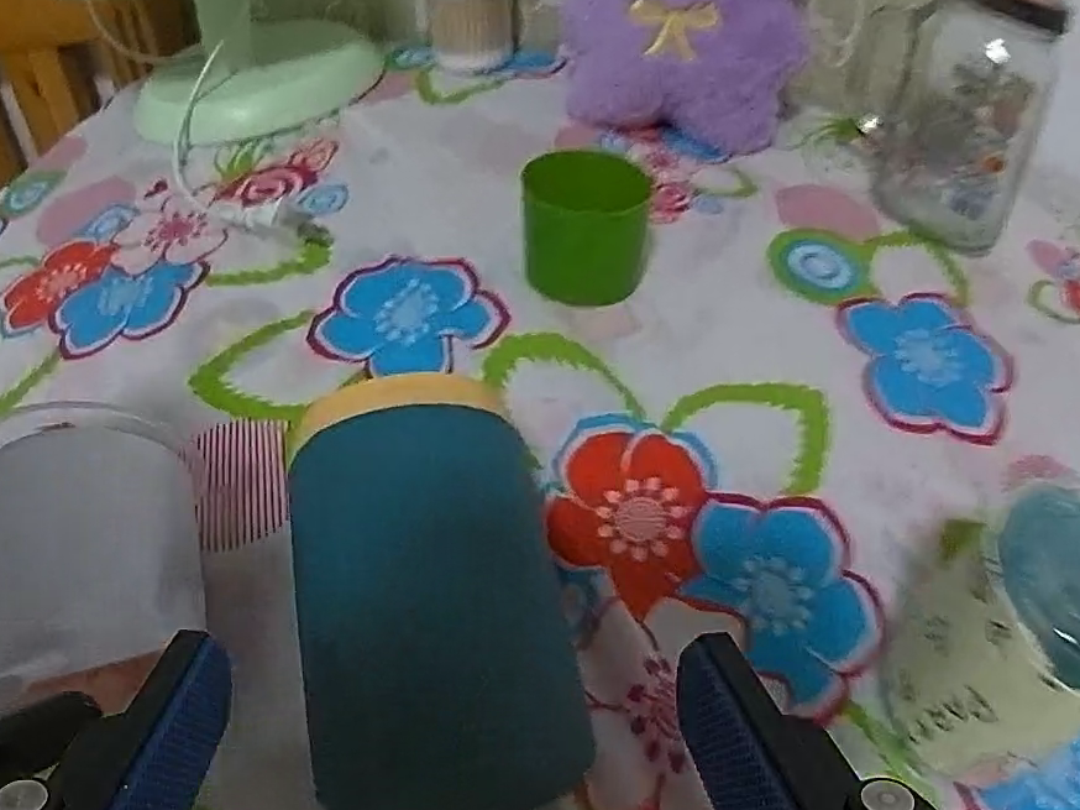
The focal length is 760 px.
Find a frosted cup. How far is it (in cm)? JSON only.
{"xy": [75, 557], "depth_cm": 17.0}
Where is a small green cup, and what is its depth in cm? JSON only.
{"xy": [582, 229], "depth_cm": 27.3}
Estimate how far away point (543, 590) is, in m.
0.176
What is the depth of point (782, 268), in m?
0.313
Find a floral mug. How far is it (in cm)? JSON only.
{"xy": [1015, 656], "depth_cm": 13.0}
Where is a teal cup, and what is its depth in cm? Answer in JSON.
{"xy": [434, 606], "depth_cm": 16.4}
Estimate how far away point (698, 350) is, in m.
0.283
